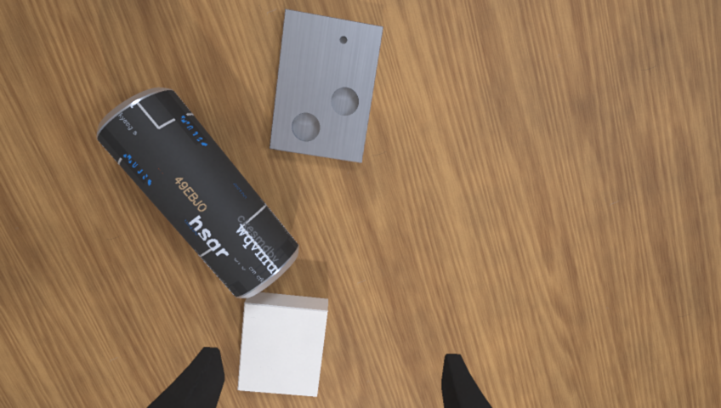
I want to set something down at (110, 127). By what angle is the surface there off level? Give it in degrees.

16°.

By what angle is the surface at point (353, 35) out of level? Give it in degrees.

0°.

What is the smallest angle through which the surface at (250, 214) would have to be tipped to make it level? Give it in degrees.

51°.

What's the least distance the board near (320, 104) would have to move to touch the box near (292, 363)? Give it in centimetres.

10.6 centimeters.

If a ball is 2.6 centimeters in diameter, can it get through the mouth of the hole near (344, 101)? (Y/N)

N.

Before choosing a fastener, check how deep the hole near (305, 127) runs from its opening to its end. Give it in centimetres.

0.7 centimeters.

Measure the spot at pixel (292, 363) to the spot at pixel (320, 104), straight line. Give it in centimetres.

18.5 centimeters.

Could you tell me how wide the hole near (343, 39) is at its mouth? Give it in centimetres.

0.5 centimeters.

